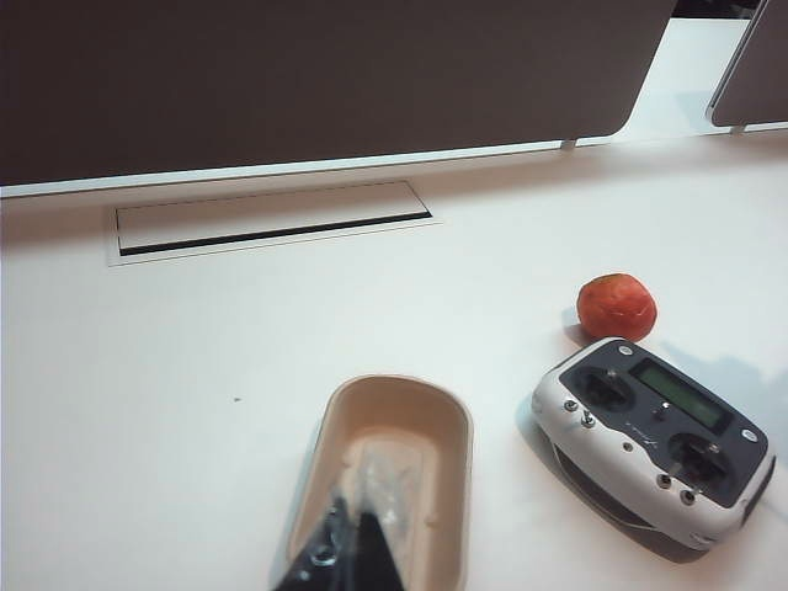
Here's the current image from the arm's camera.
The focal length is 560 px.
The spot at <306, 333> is 0.0in above the table.
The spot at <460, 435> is 1.4in above the table.
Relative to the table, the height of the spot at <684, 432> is 2.2in.
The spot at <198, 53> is 6.6in above the table.
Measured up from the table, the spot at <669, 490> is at 2.3in.
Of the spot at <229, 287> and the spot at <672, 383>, the spot at <672, 383> is higher.
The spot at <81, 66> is 6.2in above the table.
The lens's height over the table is 15.7in.
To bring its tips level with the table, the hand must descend 12.0in.
